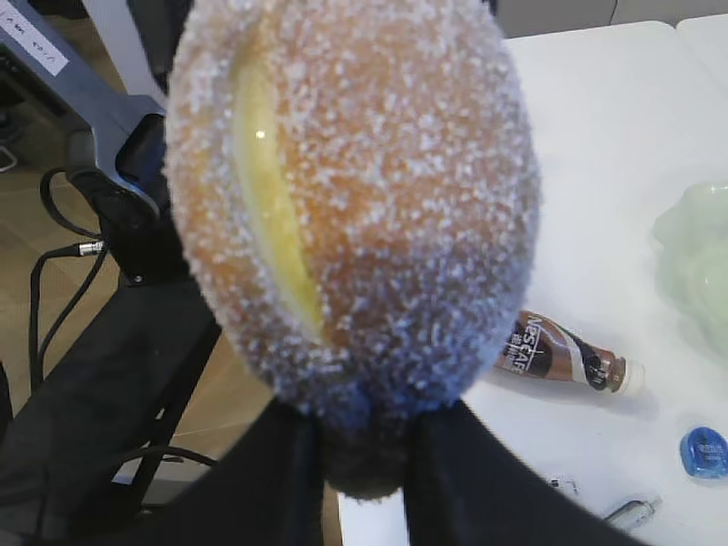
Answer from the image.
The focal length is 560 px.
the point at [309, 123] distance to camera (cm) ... 8.5
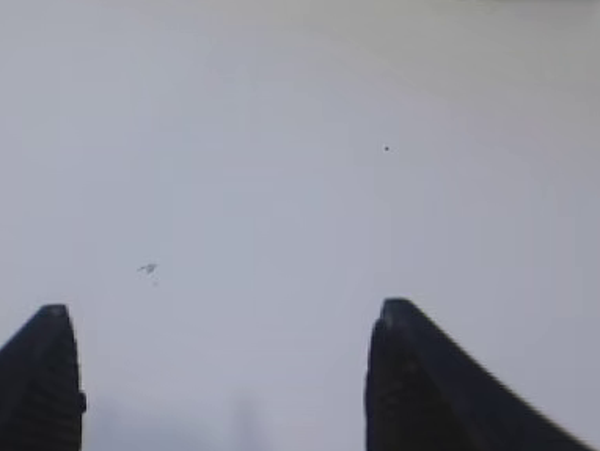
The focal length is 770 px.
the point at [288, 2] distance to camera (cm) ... 48.8
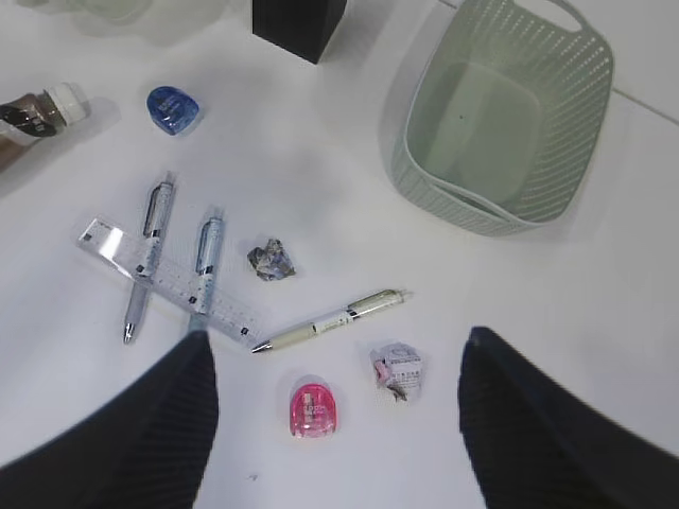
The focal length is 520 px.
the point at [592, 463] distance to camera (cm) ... 7.0
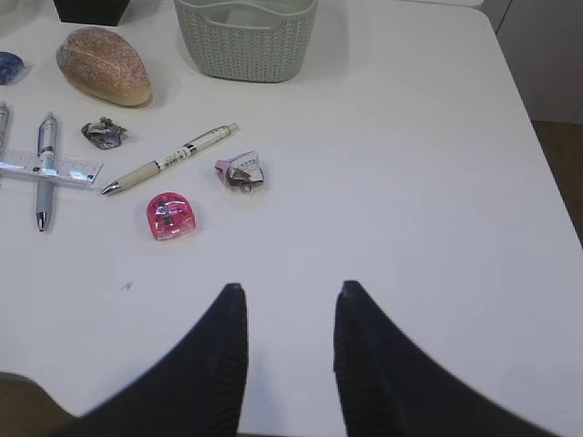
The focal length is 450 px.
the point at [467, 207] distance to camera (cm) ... 42.5
